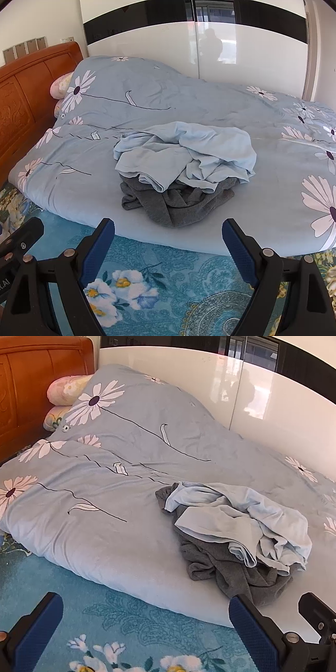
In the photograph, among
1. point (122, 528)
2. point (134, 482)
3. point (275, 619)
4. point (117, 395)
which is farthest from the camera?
point (117, 395)

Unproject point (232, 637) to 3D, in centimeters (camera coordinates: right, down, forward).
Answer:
(11.7, 21.5, 27.0)

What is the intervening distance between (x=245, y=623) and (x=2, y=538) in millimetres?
505

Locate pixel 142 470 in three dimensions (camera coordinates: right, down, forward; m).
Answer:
(-0.074, -0.100, 0.582)

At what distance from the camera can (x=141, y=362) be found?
1.236 meters

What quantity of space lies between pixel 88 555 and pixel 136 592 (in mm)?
104

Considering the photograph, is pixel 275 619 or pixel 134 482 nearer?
pixel 275 619

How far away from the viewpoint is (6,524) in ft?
1.064

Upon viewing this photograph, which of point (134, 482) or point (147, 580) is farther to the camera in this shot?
point (134, 482)

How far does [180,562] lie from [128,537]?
10.7 cm

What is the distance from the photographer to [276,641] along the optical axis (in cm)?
6.1

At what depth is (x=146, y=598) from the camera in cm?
29.2

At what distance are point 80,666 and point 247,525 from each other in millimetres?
366

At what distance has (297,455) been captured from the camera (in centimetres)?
126.1

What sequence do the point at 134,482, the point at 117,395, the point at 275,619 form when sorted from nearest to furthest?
the point at 275,619, the point at 134,482, the point at 117,395

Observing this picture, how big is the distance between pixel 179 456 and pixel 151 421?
0.547ft

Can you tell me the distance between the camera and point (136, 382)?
717mm

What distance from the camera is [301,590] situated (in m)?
0.314

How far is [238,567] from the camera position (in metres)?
0.294

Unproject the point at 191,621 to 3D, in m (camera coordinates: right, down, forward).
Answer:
(0.044, 0.191, 0.289)

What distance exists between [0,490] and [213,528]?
1.634 ft

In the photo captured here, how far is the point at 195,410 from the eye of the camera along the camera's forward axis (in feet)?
2.943
